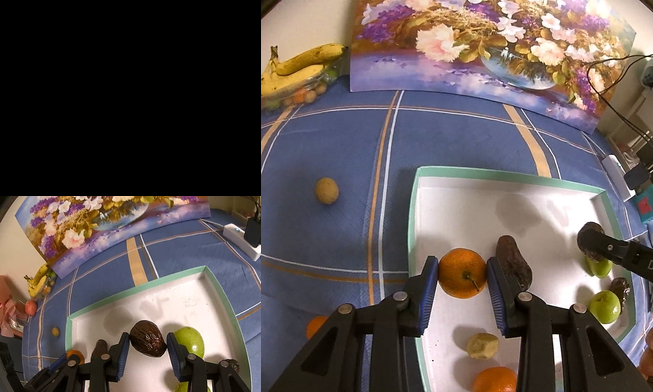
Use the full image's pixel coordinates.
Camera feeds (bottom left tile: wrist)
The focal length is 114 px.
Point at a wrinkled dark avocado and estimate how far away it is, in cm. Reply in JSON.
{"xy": [147, 341], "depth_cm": 10.7}
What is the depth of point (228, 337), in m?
0.130
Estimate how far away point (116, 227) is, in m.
0.254
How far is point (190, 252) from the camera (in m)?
0.204
